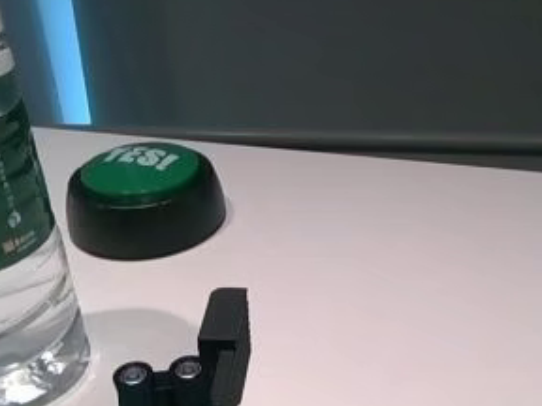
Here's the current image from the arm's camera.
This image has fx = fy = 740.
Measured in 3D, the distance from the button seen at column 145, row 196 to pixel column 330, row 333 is 0.12 metres.
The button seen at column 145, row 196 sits 0.39 metres from the camera.
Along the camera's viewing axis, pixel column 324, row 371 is 0.31 metres out.
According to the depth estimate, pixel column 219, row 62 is 0.87 metres from the camera.
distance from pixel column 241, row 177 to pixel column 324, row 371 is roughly 0.19 metres
